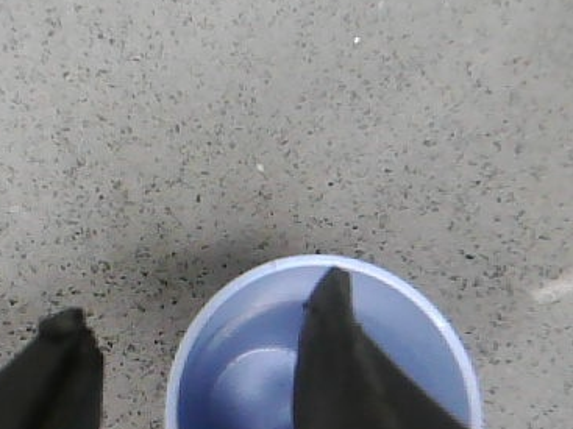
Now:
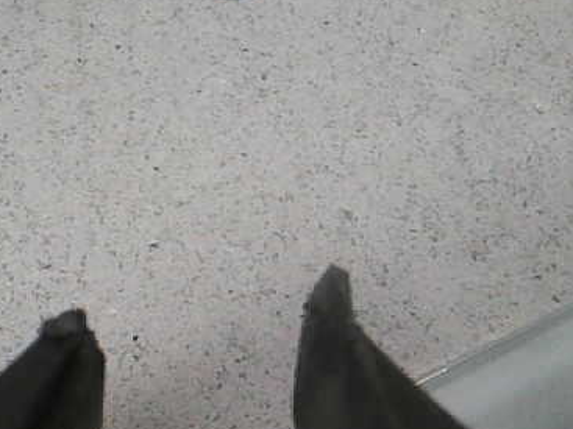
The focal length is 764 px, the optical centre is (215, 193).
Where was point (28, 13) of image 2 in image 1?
out of view
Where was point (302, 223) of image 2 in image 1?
out of view
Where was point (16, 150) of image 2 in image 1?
out of view
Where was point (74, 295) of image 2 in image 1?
out of view
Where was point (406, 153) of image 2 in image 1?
out of view
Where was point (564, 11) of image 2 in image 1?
out of view
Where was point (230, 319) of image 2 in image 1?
out of view
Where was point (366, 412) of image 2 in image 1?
on the gripper
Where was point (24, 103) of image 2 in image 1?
out of view
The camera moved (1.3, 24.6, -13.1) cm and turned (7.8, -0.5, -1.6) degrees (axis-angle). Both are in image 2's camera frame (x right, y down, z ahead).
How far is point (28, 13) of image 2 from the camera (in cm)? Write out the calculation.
In image 1: out of view, so can't triangulate
Depth by eye: about 38.6 cm
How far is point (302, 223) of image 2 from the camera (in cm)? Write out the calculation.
In image 1: out of view, so can't triangulate
Depth by eye: about 34.5 cm
